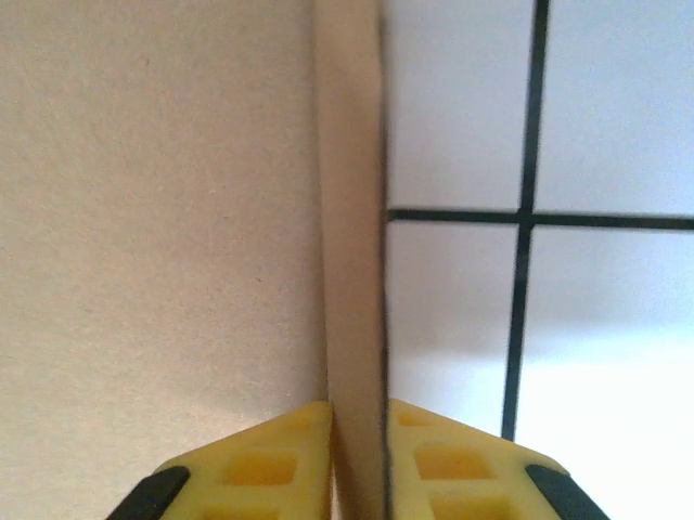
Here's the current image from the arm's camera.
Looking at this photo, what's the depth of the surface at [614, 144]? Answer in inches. 4.2
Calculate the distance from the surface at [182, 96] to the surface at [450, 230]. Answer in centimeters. 8.1
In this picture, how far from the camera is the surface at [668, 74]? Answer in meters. 0.104
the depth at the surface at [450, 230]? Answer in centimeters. 11.5
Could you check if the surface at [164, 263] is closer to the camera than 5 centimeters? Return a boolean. False
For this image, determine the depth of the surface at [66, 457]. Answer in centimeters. 13.8
